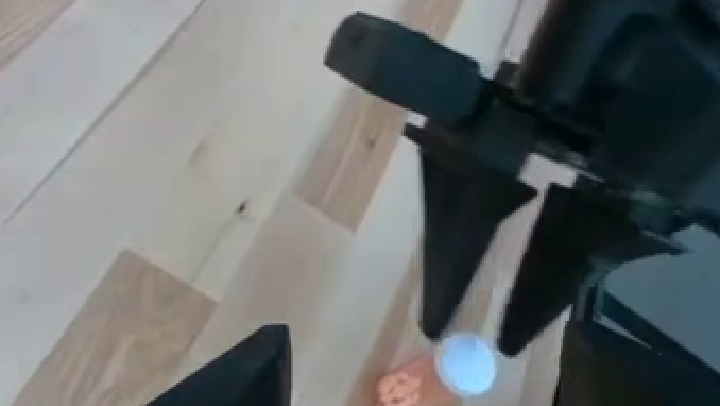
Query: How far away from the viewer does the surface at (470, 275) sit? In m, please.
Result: Somewhere near 0.248 m.
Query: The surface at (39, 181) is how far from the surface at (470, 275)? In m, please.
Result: ~0.185 m
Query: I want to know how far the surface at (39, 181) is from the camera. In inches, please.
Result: 11.5 in.
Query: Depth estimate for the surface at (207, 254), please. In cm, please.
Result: Close to 31.4 cm.
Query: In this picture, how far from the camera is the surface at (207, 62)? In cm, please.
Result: The depth is 36.5 cm.
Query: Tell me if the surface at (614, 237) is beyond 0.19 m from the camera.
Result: Yep.
